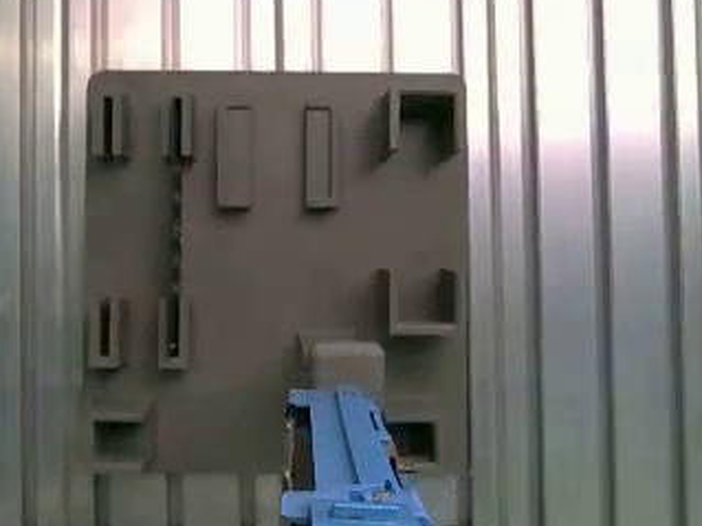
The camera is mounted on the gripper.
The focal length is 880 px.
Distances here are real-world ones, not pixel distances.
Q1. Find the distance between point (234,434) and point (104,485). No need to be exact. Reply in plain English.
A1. A straight line from point (234,434) to point (104,485) would be 8cm long.

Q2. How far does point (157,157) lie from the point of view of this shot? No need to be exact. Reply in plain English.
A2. From where the picture was taken, point (157,157) is about 46cm away.

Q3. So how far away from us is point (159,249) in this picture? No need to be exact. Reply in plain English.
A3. The depth of point (159,249) is 46cm.

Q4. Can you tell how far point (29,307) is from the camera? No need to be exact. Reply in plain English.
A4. From where the picture was taken, point (29,307) is about 46cm away.

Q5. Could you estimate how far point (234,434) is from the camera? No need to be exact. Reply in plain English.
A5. Looking through the camera, point (234,434) is about 47cm away.

